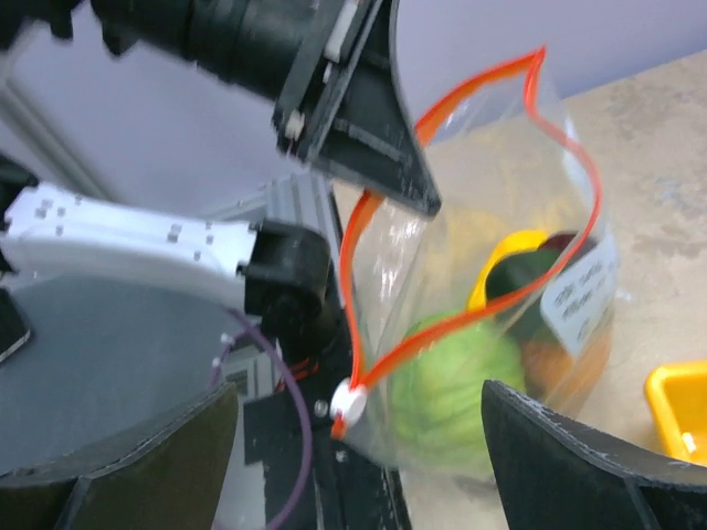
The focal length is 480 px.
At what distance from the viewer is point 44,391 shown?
0.58 meters

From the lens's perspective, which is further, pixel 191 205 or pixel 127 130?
pixel 191 205

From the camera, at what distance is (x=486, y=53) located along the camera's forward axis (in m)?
0.63

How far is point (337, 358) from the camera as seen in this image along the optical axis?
1.593ft

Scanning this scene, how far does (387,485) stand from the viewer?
40.3cm

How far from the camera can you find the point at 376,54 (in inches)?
9.81

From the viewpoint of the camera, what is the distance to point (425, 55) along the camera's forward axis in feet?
2.03

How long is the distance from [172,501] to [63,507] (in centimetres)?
3.8

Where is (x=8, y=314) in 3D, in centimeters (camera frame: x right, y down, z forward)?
(-48.9, 7.0, 68.3)

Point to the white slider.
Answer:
(348, 401)

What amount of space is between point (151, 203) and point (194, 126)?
147 millimetres

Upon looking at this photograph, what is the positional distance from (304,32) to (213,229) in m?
0.22

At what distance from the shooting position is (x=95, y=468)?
72 millimetres

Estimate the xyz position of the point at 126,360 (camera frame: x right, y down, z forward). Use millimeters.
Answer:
(-272, 114, 576)

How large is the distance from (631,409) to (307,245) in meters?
0.30

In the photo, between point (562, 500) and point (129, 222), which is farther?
point (129, 222)

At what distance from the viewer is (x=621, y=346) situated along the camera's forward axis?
42.0cm

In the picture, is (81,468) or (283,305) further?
(283,305)
